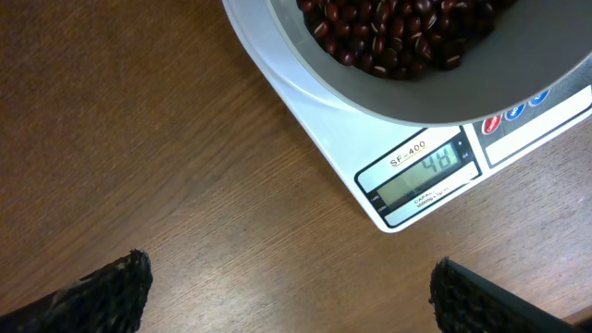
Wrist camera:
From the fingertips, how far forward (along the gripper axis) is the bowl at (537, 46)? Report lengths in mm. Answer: Approx. 44 millimetres.
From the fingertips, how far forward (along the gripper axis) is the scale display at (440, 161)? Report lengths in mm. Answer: Approx. 94 millimetres.
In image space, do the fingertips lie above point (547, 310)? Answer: Yes.
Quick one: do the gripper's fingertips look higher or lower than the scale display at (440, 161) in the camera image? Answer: In the camera image, the gripper's fingertips appear lower than the scale display at (440, 161).
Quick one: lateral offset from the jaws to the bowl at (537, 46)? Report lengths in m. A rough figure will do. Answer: My estimate is 0.09 metres to the right.
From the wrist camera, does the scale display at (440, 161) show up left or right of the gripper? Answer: Right.
